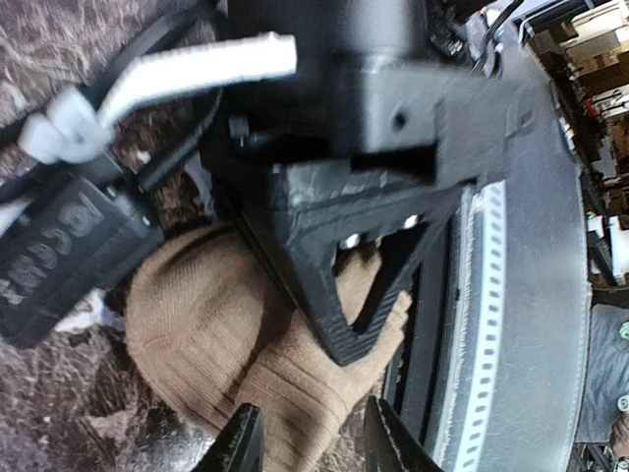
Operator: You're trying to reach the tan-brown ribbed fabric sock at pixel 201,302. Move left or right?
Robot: left
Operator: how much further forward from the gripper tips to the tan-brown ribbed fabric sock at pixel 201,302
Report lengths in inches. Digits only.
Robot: 1.3
